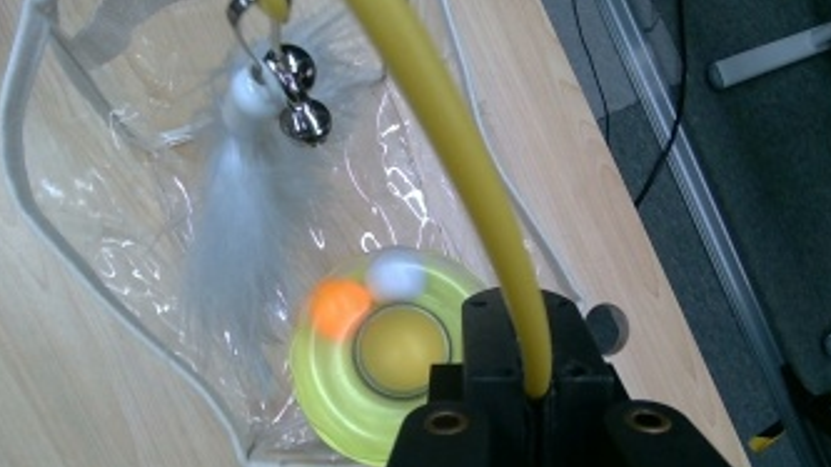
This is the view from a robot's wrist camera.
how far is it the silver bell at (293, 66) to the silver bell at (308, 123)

That's roughly 1.7 inches.

